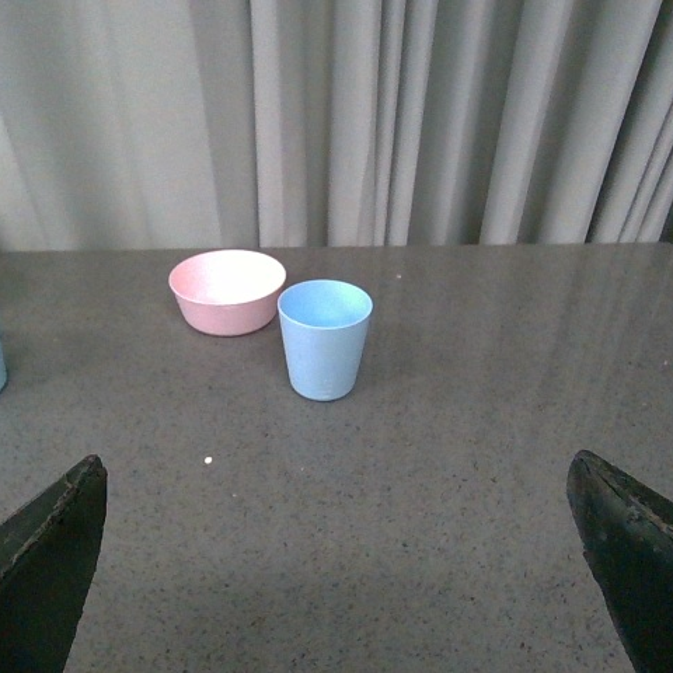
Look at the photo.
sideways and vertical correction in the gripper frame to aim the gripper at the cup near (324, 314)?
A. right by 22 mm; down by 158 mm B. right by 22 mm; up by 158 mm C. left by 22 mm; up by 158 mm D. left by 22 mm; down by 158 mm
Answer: A
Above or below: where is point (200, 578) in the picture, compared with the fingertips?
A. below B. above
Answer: A
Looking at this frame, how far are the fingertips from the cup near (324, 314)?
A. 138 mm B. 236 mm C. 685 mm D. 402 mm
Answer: D
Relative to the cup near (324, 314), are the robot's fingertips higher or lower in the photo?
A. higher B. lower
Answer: B
